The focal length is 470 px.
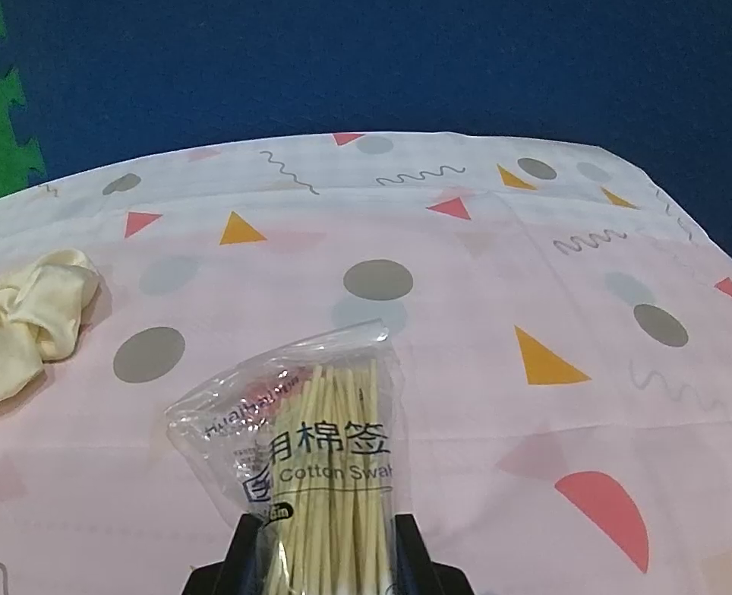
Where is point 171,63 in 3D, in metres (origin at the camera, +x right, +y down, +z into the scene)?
(-0.150, -0.202, 0.328)

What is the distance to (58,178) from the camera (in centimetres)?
36.5

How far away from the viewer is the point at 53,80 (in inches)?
12.32

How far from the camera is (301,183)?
299mm

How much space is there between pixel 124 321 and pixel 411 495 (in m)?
0.15

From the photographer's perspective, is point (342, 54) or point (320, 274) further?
point (342, 54)

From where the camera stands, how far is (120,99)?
33.6 cm

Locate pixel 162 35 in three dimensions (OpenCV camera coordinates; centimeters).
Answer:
(-15.4, -22.4, 31.3)

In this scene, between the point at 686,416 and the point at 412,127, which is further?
the point at 412,127

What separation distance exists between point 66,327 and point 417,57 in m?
0.32

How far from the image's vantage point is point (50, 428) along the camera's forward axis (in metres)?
0.14

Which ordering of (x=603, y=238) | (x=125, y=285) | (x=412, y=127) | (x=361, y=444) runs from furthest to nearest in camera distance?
(x=412, y=127), (x=603, y=238), (x=125, y=285), (x=361, y=444)

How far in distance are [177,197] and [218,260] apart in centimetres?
9.3

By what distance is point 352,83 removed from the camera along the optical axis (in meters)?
0.36

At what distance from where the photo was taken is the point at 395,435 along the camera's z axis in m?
0.14

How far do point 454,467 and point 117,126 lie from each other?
0.38 metres

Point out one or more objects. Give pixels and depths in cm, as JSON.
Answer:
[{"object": "cream scrunchie", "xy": [12, 330], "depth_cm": 15.6}]

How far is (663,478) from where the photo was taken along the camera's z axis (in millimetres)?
130
